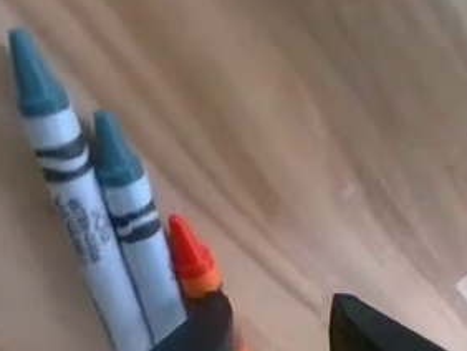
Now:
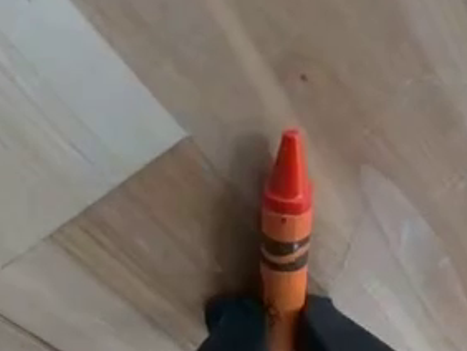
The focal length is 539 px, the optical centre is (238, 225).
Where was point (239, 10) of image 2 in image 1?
out of view
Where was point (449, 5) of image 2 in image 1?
out of view
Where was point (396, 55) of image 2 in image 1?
out of view
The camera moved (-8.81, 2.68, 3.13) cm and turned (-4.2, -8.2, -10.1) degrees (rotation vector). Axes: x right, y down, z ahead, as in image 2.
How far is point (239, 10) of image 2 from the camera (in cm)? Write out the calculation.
In image 1: out of view, so can't triangulate
Estimated depth ~ 7.2 cm
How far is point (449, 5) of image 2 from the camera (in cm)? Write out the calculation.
In image 1: out of view, so can't triangulate
Estimated depth ~ 7.5 cm
